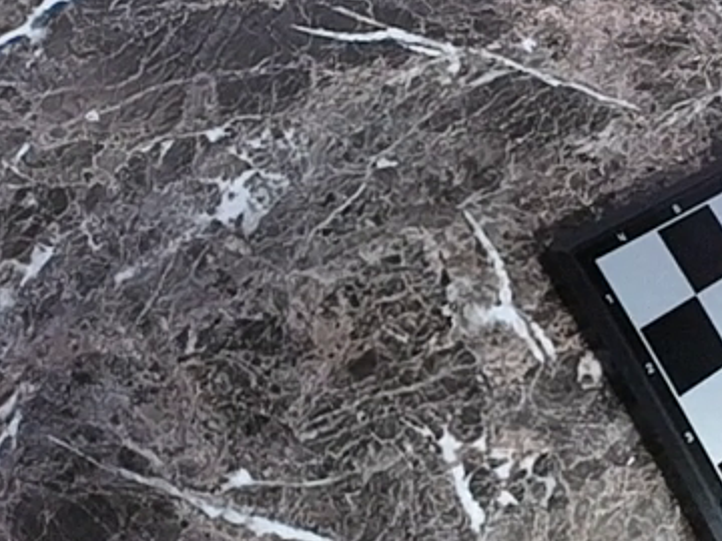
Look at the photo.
Along the viewing direction, how far away is the point at (169, 107)? In m, please. Answer in a sentence. Answer: Measured from the camera, the point at (169, 107) is 0.299m away.
how far the point at (488, 273) from the point at (704, 151)
In m, please. Answer in a sentence. Answer: The actual distance between the point at (488, 273) and the point at (704, 151) is close to 0.132m.
Assess if the point at (644, 529) is at a larger distance from the camera than the point at (704, 151). Write 1 for yes and 0 for no. Answer: 0
Between the point at (418, 393) and the point at (169, 107), what's the distance? In m, please. Answer in a sentence. Answer: The Euclidean distance from the point at (418, 393) to the point at (169, 107) measures 0.167m.
I need the actual distance from the point at (644, 529) to the point at (720, 445), not the on-screen one. In m, please. Answer in a sentence. Answer: The point at (644, 529) and the point at (720, 445) are 0.045m apart.
